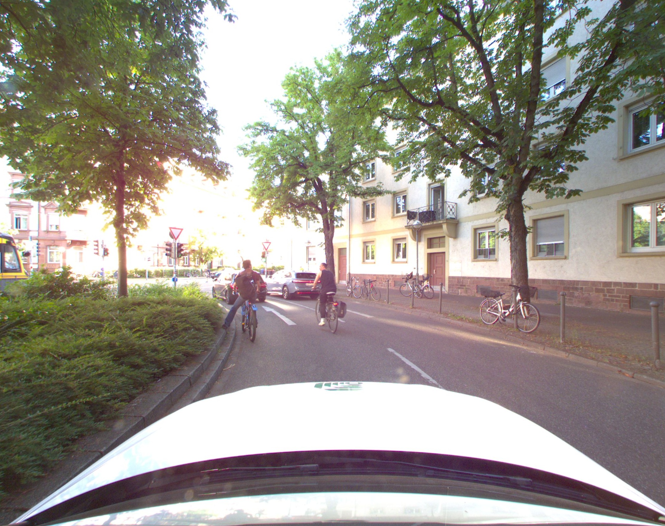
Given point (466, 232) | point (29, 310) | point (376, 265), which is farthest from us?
point (376, 265)

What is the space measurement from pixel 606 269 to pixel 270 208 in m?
18.8

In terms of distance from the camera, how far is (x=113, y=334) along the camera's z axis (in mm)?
3578

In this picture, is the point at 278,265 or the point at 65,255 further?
the point at 278,265

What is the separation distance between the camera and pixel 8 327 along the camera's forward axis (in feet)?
13.8

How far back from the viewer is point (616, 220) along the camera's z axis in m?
9.46

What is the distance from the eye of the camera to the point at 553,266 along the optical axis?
11382mm

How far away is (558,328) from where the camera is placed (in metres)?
7.14

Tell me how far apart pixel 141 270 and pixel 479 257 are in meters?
41.1

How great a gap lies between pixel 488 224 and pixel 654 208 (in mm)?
5790

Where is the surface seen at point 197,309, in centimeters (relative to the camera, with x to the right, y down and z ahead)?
(-263, 89, 579)

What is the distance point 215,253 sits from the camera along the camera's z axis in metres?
49.9

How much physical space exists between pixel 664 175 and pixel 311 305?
467 inches

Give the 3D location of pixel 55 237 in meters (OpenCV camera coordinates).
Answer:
(-32.12, -2.93, 34.71)

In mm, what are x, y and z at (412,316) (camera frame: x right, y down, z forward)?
(2636, 1747, 9790)

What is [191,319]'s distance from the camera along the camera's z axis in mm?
5092

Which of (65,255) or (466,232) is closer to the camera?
(466,232)

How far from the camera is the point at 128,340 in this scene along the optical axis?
11.9 feet

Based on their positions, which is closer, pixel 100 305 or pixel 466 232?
pixel 100 305

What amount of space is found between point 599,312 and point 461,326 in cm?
494

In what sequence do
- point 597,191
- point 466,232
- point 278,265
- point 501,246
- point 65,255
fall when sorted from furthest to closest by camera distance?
point 278,265 > point 65,255 > point 466,232 > point 501,246 > point 597,191

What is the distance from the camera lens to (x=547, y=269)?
38.0 ft

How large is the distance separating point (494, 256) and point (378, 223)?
890 centimetres
